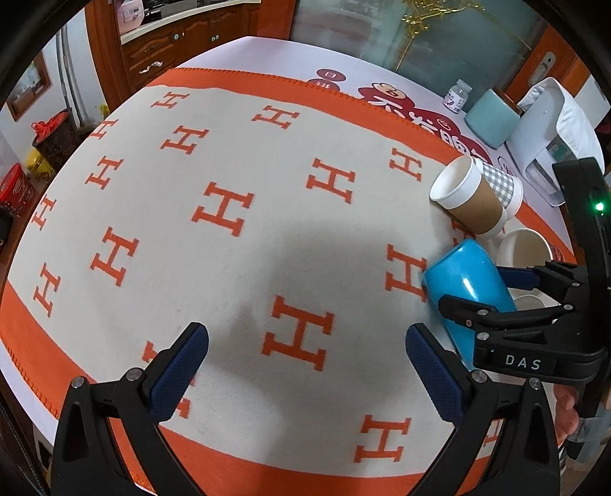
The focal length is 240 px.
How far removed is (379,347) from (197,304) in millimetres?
144

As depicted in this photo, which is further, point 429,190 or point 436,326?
point 429,190

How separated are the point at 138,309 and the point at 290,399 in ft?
0.443

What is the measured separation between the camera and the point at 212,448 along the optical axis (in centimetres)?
12.1

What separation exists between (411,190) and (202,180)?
224 mm

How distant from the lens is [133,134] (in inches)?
8.43

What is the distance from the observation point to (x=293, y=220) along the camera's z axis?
201 millimetres

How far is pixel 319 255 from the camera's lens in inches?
7.59

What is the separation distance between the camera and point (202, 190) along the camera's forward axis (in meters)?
0.198

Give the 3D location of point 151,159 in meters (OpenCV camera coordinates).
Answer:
(-0.168, -0.110, 0.202)

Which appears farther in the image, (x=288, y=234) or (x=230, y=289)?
(x=288, y=234)

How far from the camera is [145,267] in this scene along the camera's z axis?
0.162 metres

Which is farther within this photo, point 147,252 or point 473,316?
point 147,252

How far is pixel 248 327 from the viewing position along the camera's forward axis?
0.162 metres

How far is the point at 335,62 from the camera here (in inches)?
14.98

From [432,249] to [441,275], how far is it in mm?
56

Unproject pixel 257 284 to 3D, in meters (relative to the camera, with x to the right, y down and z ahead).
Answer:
(-0.035, 0.019, 0.175)
